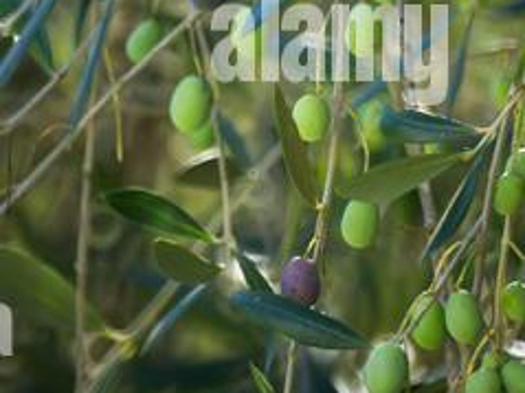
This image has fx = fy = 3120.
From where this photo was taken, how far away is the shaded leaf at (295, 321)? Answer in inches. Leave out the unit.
41.9
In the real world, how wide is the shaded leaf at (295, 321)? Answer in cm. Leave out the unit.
1.1
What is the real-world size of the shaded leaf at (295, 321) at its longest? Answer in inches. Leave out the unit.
1.9
